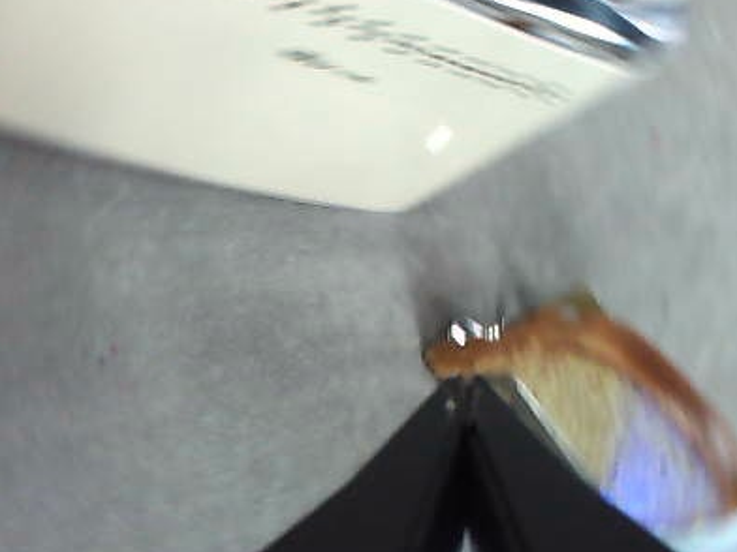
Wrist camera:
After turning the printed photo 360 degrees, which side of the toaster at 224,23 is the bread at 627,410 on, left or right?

right

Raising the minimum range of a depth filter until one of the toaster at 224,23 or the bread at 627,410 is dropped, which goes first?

the toaster

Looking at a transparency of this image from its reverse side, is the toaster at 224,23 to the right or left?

right

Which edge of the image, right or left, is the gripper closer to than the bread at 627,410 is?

left

